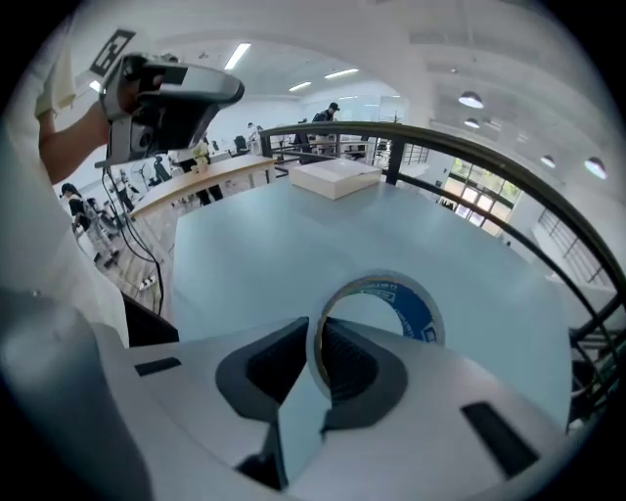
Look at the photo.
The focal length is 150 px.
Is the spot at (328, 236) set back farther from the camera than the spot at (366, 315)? Yes.
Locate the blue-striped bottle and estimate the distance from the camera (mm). I'd need a view that shows the blue-striped bottle, and this one doesn't.
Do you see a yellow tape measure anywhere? No.
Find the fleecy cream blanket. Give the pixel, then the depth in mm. I can't see the fleecy cream blanket here.
